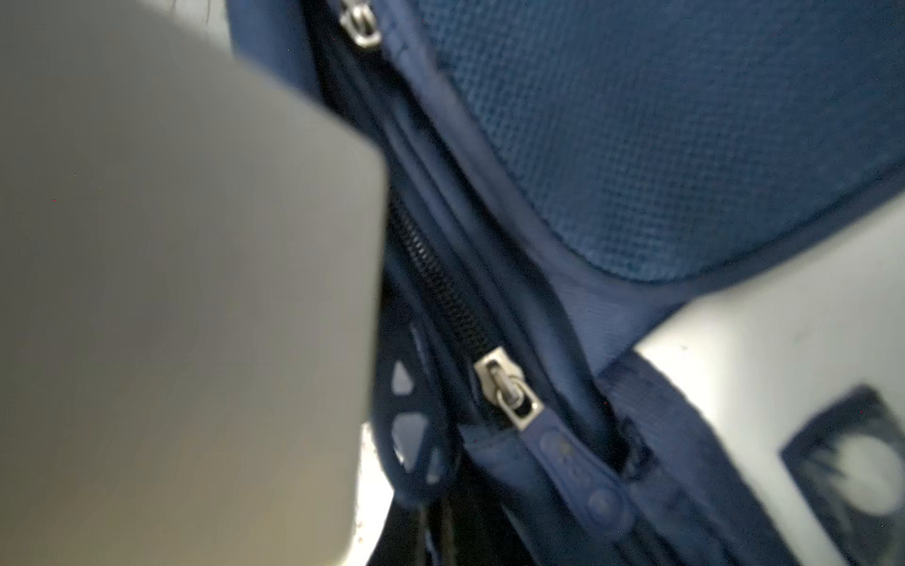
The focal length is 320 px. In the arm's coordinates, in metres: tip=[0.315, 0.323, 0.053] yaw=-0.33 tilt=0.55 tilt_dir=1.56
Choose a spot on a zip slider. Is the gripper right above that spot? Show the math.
Zip slider: pixel (586, 480)
Where the gripper would land: (432, 456)
Gap right in the image ~ 0.041 m
Gap up in the image ~ 0.001 m
Image right, in the arm's axes = (cos(yaw), sin(yaw)) = (cos(-0.33), sin(-0.33)) = (0.946, -0.324)
Image up, in the arm's axes = (-sin(yaw), cos(yaw)) = (0.324, 0.946)
Move = gap right * image right + gap up * image up = 0.041 * (0.946, -0.324) + 0.001 * (0.324, 0.946) = (0.039, -0.012) m
Target = tip + move = (0.315, 0.323) + (0.039, -0.012) = (0.354, 0.311) m
Length of the move = sqrt(0.039**2 + (-0.012)**2) = 0.041 m
Lined up (within 0.02 m)? 0.041 >= 0.02, so no
